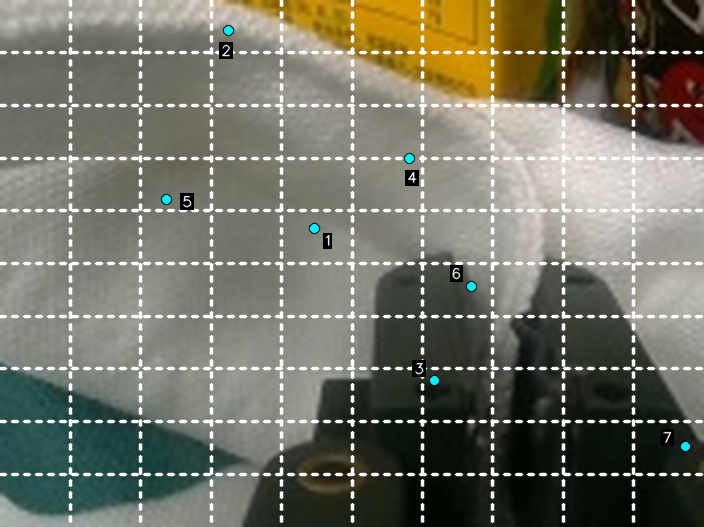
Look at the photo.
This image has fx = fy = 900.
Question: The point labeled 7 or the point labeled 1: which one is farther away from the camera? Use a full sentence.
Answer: For the point labeled 7 versus the point labeled 1, the deeper object is the point labeled 1.

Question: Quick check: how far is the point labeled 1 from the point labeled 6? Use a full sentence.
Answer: The point labeled 6 lies at a distance from the point labeled 1 of about 1.9cm.

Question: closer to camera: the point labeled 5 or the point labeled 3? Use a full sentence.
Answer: Out of the point labeled 5 and the point labeled 3, closest to the camera is the point labeled 3.

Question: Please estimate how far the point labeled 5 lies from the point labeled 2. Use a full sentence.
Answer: A string stretched from the point labeled 5 to the point labeled 2 would measure 2.4cm.

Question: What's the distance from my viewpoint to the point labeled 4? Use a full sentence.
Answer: The point labeled 4 has a depth from the camera of 8.9cm.

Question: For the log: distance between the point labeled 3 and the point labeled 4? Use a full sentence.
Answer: The point labeled 4 lies at a distance from the point labeled 3 of about 2.6cm.

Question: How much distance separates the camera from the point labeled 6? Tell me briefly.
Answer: The depth at the point labeled 6 is 9.2cm.

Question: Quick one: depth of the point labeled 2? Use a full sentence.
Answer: In this image, the depth of the point labeled 2 is roughly 7.6cm.

